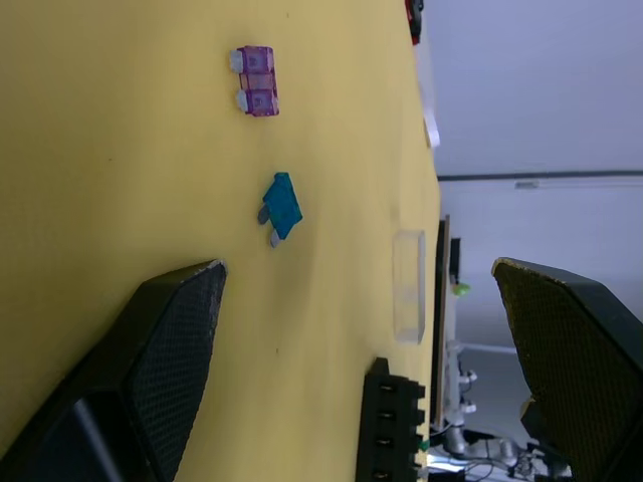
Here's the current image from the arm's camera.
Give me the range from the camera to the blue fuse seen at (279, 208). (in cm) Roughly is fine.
From the viewpoint of this photo, the blue fuse seen at (279, 208) is 13 cm away.

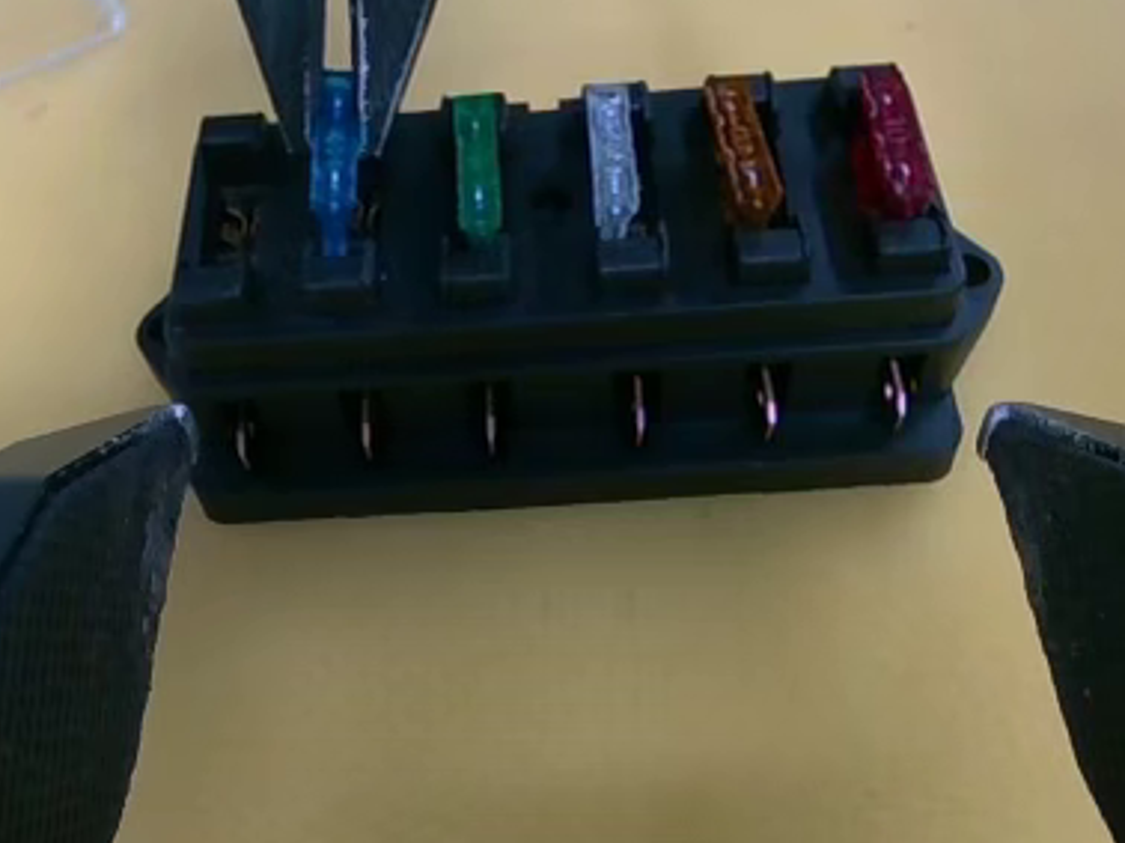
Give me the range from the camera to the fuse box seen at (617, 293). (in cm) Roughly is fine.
From the viewpoint of this photo, the fuse box seen at (617, 293) is 13 cm away.

